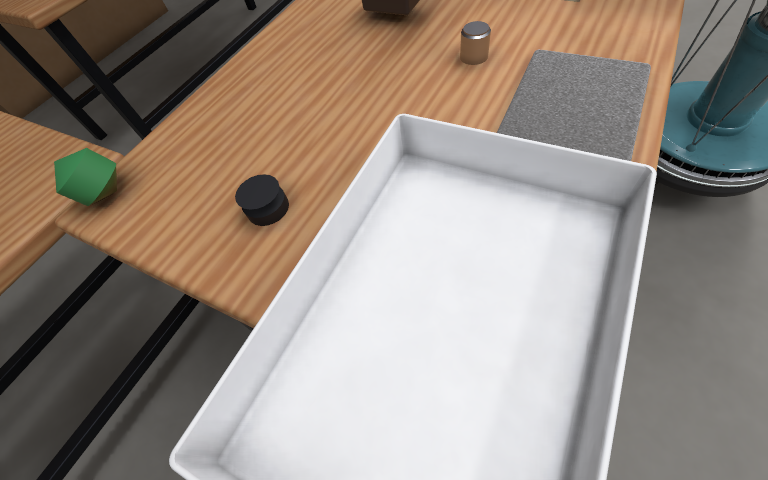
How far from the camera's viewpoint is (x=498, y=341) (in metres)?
0.432

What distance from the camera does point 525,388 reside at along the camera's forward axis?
40.1 centimetres

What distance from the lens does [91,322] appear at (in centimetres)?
144.9

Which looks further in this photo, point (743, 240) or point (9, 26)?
point (9, 26)

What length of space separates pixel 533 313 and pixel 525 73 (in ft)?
1.519

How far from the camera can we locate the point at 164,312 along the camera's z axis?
1430mm

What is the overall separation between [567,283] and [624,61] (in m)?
0.464

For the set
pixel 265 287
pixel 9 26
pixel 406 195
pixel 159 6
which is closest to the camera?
pixel 265 287

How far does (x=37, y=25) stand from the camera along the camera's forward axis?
4.155 ft

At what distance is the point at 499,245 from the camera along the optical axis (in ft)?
1.640

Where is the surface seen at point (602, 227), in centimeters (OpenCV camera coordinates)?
(29.2, -1.7, 49.4)

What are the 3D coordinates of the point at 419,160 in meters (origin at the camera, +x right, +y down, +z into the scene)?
(0.058, -0.130, 0.604)

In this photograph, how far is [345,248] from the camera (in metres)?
0.521

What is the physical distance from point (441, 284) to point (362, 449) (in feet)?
0.689

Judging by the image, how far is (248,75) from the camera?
2.707ft

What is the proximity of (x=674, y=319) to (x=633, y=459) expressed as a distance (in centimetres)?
45.5

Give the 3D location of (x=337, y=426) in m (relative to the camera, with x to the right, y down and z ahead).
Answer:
(-0.051, 0.204, 0.405)

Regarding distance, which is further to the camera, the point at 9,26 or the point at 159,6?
the point at 159,6

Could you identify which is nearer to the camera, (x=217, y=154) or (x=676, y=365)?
(x=217, y=154)

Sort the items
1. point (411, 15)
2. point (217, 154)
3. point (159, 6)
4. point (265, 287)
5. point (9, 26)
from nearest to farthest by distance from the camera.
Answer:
1. point (265, 287)
2. point (217, 154)
3. point (411, 15)
4. point (9, 26)
5. point (159, 6)

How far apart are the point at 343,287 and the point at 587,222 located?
341 mm

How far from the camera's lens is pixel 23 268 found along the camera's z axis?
705mm

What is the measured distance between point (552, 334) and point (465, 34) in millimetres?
571
